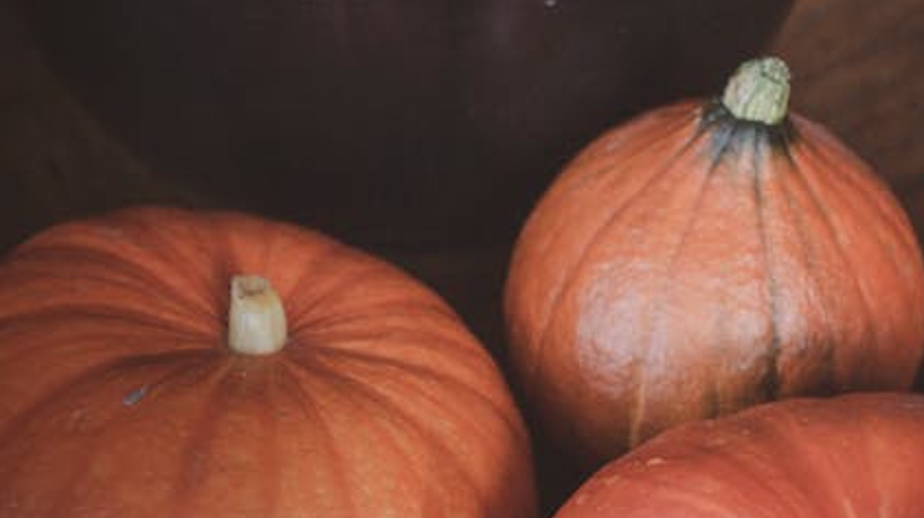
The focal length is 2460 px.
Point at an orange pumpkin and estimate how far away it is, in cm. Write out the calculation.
Location: (712, 271)
Edge pixels: (510, 336), (905, 214)
Size in the image = sqrt((905 - 510)^2 + (336 - 214)^2) = 413 px
Physical size ≈ 12.3 cm
Distance = focal length * physical size / size in the image = 2460 * 12.3 / 413 = 73.3 cm
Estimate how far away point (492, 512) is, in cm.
71.8
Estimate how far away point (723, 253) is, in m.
0.72
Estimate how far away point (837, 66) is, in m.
0.93
